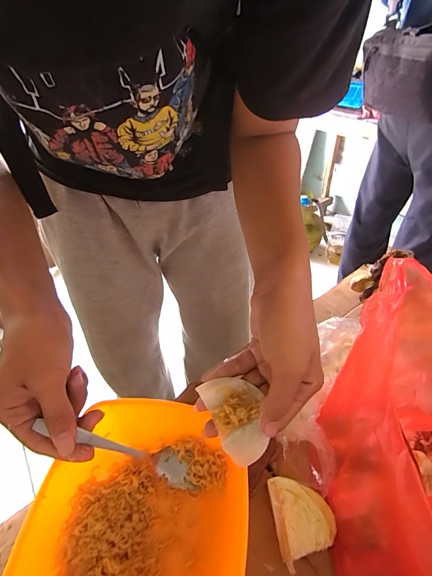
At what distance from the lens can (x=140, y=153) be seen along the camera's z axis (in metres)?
0.320

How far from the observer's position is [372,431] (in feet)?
0.821

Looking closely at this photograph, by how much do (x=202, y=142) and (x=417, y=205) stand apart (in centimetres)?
67.9

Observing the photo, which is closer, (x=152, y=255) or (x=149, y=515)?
(x=149, y=515)

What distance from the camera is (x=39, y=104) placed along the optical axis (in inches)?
9.19

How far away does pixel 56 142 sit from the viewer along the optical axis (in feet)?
0.890

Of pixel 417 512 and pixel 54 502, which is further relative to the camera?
pixel 54 502

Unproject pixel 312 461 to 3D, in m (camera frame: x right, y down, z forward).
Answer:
(0.105, 0.188, 0.325)

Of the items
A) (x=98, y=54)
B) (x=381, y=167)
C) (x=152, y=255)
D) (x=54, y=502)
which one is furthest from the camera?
(x=381, y=167)

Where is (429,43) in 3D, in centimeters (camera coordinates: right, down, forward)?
(41.0, -47.1, 57.7)

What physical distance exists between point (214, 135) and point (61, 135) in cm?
22.4

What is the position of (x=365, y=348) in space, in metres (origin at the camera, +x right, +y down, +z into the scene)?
(0.137, 0.055, 0.274)

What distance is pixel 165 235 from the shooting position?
50.4cm

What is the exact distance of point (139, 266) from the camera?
54.4 centimetres

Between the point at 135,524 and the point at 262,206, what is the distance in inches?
13.43

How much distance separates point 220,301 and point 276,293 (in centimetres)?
34.4

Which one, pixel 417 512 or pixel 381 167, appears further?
pixel 381 167

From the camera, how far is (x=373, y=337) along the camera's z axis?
0.273m

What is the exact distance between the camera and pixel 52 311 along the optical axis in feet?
0.919

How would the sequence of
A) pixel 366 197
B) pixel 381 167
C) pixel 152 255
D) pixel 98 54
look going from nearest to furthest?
pixel 98 54, pixel 152 255, pixel 381 167, pixel 366 197

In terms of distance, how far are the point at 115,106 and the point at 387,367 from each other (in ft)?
1.053

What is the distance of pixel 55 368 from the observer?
25.5cm

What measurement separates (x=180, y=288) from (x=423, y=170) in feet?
2.280
